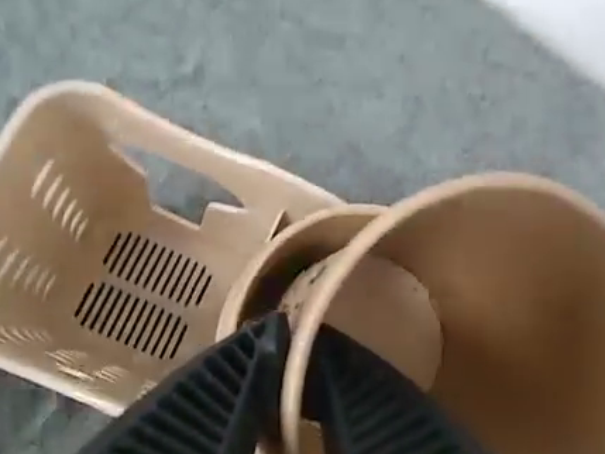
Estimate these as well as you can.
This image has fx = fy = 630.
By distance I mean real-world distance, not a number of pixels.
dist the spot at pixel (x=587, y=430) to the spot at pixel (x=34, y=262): 18.5 cm.
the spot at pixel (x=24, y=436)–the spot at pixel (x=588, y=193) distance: 33.6 cm.
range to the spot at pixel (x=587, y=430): 14.5 cm.
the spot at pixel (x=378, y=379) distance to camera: 11.1 cm.
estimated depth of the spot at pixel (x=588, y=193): 38.5 cm.
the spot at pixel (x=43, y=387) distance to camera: 30.4 cm.
